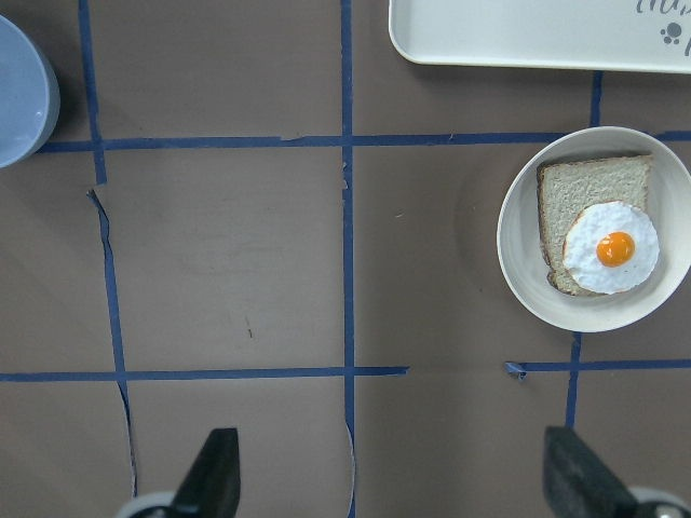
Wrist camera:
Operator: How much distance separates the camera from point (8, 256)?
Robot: Approx. 50.0 centimeters
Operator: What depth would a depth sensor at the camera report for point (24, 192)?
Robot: Approx. 48.8 centimeters
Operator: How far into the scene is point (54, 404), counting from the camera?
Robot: Approx. 53.2 centimeters
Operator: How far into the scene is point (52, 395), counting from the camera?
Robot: Approx. 53.0 centimeters
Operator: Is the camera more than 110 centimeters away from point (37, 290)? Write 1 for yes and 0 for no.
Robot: 0
